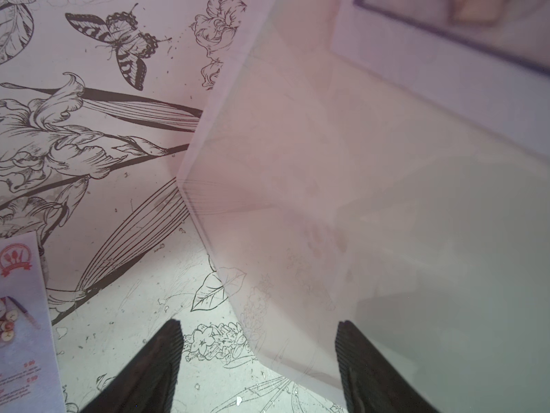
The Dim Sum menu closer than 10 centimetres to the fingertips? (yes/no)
No.

